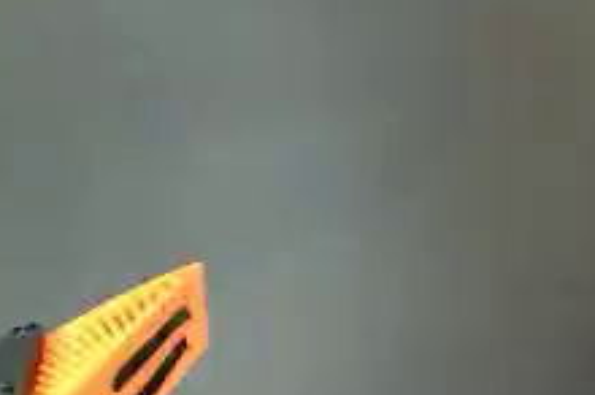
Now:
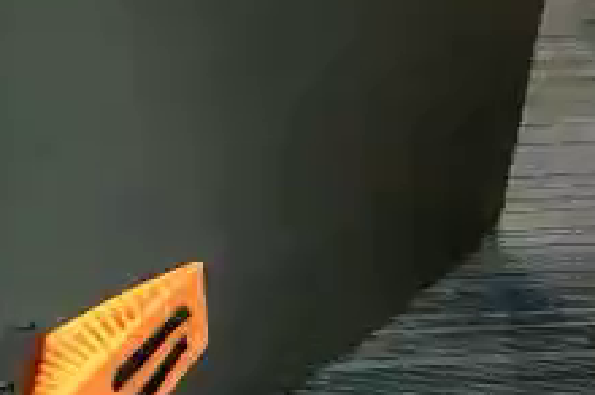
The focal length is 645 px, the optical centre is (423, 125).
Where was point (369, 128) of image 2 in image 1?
[590, 273]
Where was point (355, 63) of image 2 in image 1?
[592, 208]
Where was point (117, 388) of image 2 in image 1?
on the gripper
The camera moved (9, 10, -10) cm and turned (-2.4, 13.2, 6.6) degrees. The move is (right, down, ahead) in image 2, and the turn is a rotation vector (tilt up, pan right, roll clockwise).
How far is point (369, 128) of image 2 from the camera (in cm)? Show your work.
In image 1: (590, 273)
Lens distortion: small
Corrected for the turn = (590, 273) rotated by (2.4, -13.2, -6.6) degrees = (451, 229)
Disparity in y = 229 − 128 = 101 px
Pixels from centre = 229 − 125 = 104 px
Depth = (focal length × move down − pixels from centre × move ahead) / disparity = (645 × 10 − 104 × (-10)) / 101 = (6450 − (-1040)) / 101 = 7490 / 101 = 74.2 cm
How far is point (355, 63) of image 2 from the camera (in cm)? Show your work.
In image 1: (592, 208)
Lens distortion: small
Corrected for the turn = (592, 208) rotated by (2.4, -13.2, -6.6) degrees = (446, 167)
Disparity in y = 167 − 63 = 104 px
Pixels from centre = 167 − 125 = 42 px
Depth = (focal length × move down − pixels from centre × move ahead) / disparity = (645 × 10 − 42 × (-10)) / 104 = (6450 − (-420)) / 104 = 6870 / 104 = 66.1 cm
